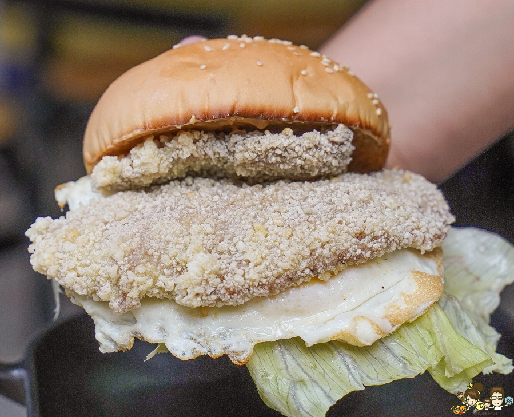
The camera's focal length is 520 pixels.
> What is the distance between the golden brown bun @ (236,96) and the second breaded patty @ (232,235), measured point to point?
Roughly 5.0 cm.
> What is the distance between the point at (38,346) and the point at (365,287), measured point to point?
Roughly 15.0 cm.
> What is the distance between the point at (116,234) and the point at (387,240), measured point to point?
Roughly 9.9 cm.
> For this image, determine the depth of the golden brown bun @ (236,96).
I'd estimate 18.7 cm.
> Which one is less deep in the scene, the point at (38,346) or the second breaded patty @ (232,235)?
It looks like the second breaded patty @ (232,235) is nearer.
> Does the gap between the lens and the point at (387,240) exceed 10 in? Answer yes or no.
No.
